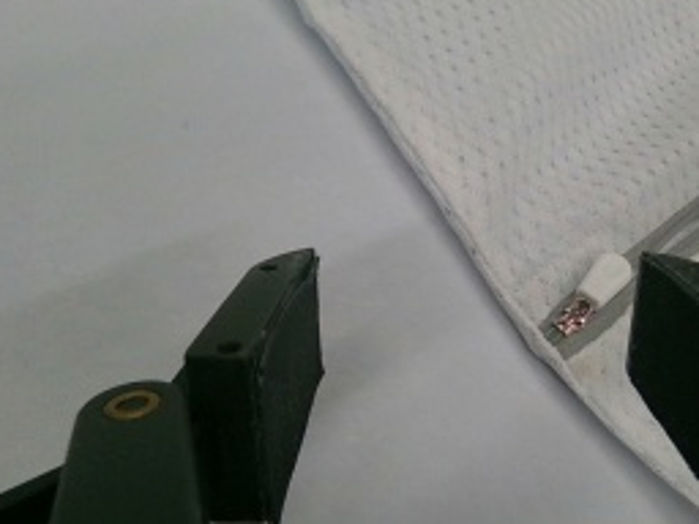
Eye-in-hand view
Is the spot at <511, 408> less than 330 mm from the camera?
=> yes
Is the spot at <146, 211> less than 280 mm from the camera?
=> yes
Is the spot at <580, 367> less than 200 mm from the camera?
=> yes
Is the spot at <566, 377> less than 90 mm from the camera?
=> no
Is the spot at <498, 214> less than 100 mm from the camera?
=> no
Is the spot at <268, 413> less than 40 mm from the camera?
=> no
